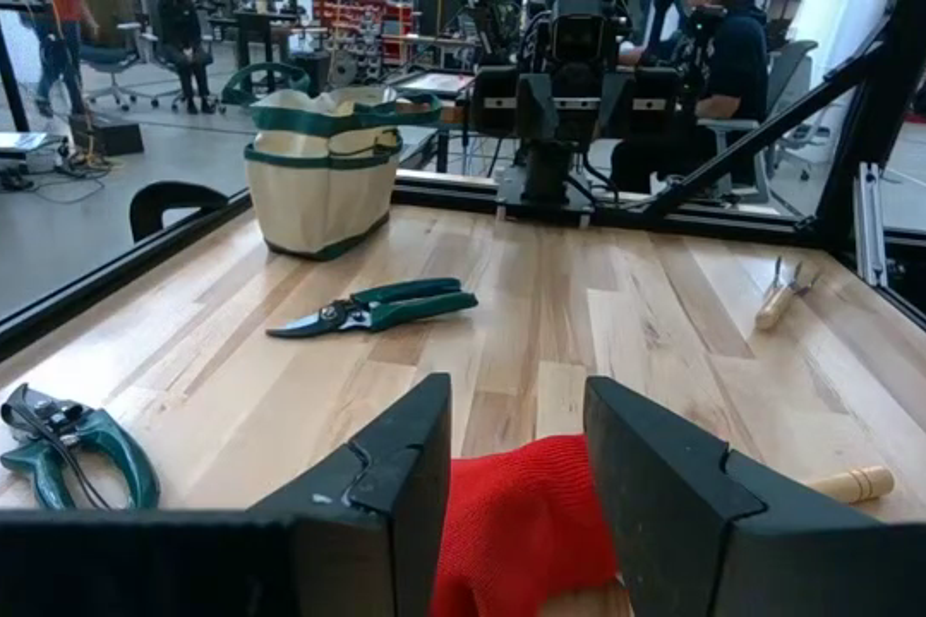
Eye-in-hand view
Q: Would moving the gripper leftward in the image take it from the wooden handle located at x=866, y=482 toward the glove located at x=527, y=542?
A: yes
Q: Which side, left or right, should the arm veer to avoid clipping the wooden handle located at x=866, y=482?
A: left
